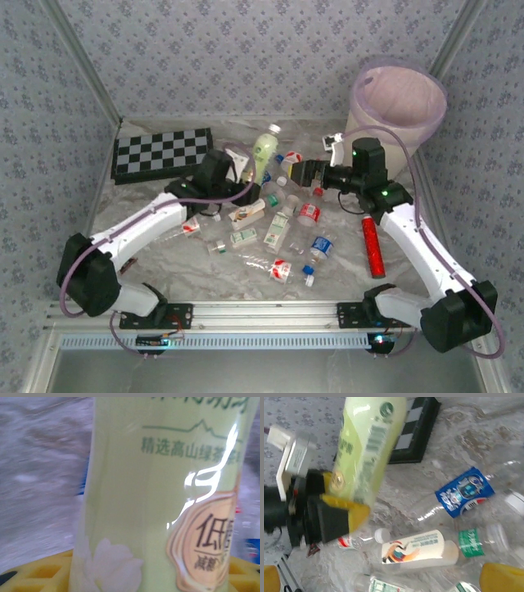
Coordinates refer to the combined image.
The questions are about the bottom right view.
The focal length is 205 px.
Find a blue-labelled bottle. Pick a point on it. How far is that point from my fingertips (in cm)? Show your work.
Where the fingertips would meet: pixel (380, 574), depth ≈ 9.3 cm
Blue-labelled bottle: pixel (466, 490), depth ≈ 31.9 cm
Forward = object depth - fingertip depth = 31.9 - 9.3 = 22.6 cm
Right of the fingertips ≈ 13.8 cm
Down from the fingertips ≈ -4.5 cm
Total distance = √(forward² + right² + down²) = √(22.6² + 13.8² + (-4.5)²) = 26.9 cm
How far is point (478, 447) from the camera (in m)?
0.399
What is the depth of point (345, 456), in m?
0.225
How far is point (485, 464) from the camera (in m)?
0.375
